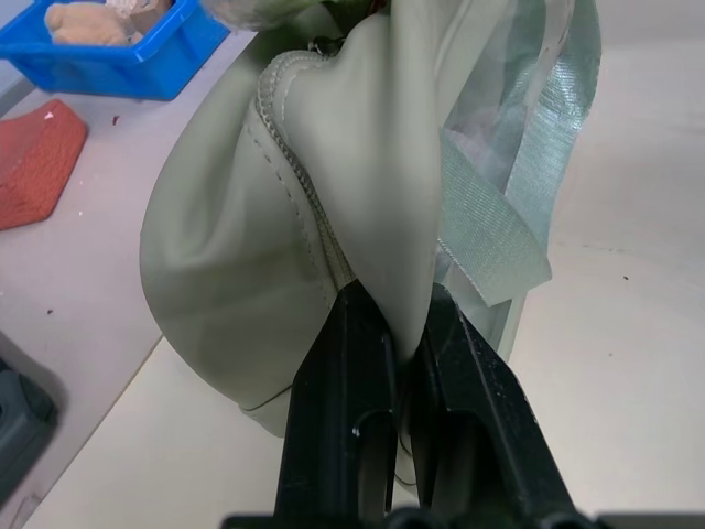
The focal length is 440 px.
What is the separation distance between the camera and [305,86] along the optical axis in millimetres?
74

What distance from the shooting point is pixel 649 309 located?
202 mm

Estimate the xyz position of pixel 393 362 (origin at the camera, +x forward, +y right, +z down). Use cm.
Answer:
(7.1, 0.7, 1.5)

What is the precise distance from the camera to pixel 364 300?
0.253ft

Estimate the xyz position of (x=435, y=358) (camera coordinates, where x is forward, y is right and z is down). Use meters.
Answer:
(0.064, 0.012, 0.013)

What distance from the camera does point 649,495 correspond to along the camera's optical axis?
16.4 centimetres

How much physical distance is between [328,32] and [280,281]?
0.05 m

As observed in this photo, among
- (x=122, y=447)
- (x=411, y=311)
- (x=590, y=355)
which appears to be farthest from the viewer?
(x=122, y=447)

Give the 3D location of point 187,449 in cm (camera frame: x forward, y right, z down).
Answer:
(22.5, -8.5, 9.4)

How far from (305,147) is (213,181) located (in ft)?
0.08

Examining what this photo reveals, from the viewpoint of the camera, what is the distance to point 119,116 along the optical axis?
431mm

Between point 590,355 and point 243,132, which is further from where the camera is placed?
point 590,355

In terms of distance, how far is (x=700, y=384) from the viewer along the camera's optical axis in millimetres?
180

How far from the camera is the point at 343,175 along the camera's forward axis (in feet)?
0.23

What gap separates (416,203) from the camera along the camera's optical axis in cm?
6.4

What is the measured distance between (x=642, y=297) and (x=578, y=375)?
52 mm

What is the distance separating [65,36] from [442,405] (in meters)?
0.52

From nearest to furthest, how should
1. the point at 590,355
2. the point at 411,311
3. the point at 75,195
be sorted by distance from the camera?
the point at 411,311, the point at 590,355, the point at 75,195

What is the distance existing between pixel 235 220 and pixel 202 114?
0.077ft

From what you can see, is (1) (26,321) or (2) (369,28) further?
(1) (26,321)

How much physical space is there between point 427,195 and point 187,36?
434 mm

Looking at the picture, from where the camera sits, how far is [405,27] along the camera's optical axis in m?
0.07
